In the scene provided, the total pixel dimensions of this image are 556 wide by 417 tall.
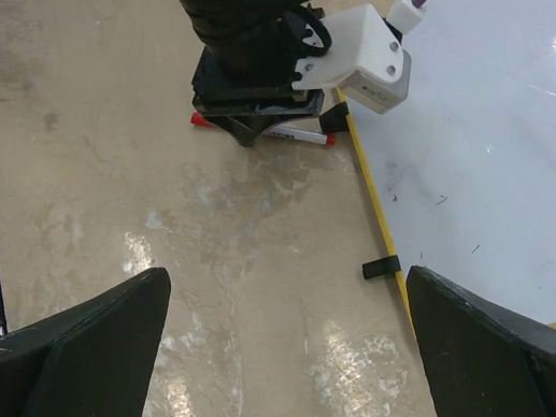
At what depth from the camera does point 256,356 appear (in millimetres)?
334

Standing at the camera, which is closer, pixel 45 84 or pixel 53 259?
pixel 53 259

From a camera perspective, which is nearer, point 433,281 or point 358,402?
point 433,281

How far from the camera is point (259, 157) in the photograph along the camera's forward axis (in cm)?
40.9

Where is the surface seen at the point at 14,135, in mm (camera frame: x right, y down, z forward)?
(-263, -72, 431)

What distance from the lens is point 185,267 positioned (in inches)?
14.47

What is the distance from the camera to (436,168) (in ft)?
1.088

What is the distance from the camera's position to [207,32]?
0.269 m

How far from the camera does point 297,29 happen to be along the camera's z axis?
29.6 cm

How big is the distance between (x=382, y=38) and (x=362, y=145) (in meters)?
0.122

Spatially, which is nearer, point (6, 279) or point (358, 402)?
point (358, 402)

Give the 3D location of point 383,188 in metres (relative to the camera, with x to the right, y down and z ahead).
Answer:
(0.089, -0.017, 0.357)

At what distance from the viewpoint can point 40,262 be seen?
37.4cm

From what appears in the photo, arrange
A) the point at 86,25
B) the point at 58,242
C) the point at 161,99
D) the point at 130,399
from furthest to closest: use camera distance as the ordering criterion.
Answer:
the point at 86,25
the point at 161,99
the point at 58,242
the point at 130,399

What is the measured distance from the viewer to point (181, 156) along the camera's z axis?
1.356 ft

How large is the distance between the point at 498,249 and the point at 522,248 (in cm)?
1.5

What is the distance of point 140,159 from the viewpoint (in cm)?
41.4

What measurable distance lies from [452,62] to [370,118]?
0.080 meters

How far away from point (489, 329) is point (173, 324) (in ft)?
0.976

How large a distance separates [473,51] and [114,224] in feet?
1.108

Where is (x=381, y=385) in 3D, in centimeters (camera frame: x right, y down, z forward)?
(8.0, 13.8, 32.1)

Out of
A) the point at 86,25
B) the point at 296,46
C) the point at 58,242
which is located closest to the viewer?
the point at 296,46

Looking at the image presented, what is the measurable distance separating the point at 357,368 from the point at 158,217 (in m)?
0.216
